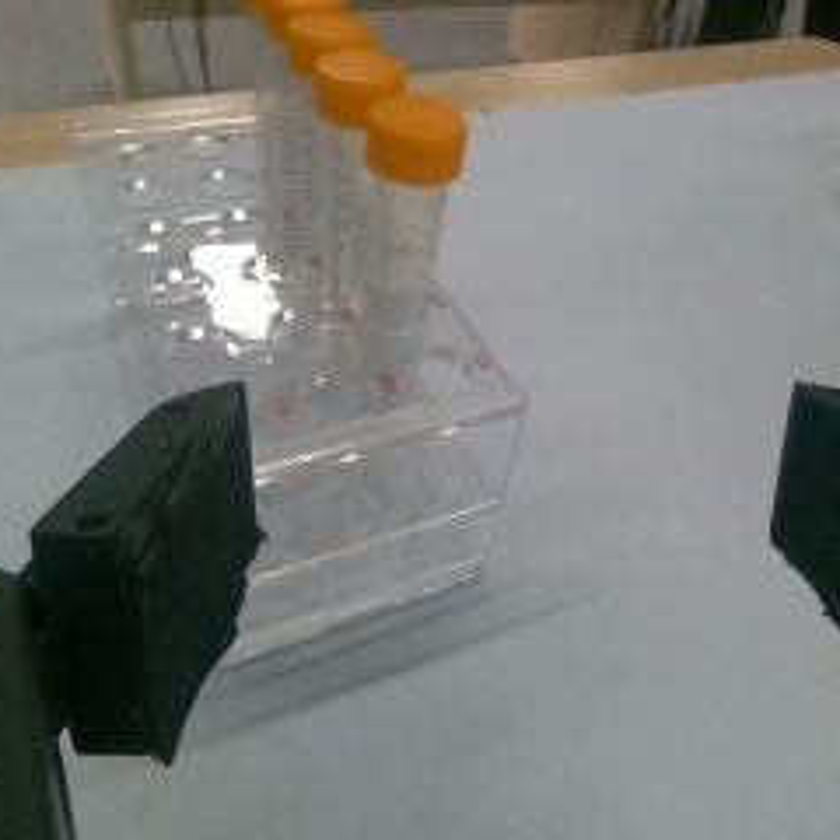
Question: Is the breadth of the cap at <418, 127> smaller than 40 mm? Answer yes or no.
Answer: Yes

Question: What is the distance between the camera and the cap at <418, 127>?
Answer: It's 154 mm away.

